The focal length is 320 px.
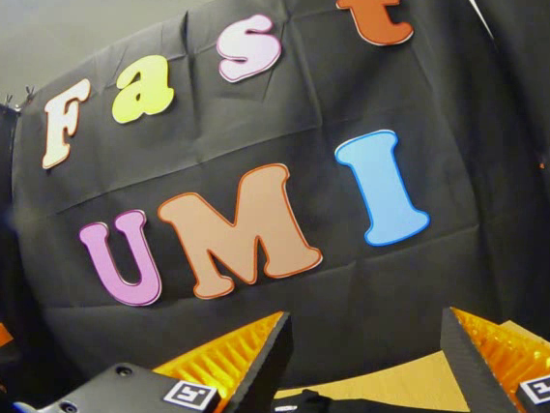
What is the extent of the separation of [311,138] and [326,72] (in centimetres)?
21.2

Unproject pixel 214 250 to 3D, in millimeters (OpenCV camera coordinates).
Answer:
(-147, 117, 744)

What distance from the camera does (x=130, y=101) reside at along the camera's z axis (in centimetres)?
86.0

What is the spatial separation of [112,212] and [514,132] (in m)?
1.136

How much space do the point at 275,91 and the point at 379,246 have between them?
0.502 meters

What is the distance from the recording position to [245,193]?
743mm

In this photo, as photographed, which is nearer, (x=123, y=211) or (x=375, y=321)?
(x=375, y=321)

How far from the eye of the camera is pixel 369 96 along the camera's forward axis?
0.732 metres

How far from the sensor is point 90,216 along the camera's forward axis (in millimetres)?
841

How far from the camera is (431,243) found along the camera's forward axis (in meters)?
0.653

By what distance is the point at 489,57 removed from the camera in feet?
2.224

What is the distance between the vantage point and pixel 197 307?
0.747 m

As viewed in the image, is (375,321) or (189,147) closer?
(375,321)

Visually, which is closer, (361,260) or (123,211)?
(361,260)

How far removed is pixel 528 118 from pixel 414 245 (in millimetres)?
567

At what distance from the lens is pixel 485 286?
0.617m

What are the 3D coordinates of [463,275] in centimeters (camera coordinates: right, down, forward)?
(42.6, 18.6, 62.7)

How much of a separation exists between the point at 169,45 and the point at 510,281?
1.247 m

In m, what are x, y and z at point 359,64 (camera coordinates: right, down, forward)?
(0.201, -0.422, 0.734)

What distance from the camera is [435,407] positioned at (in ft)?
1.362

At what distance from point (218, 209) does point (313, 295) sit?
0.314m
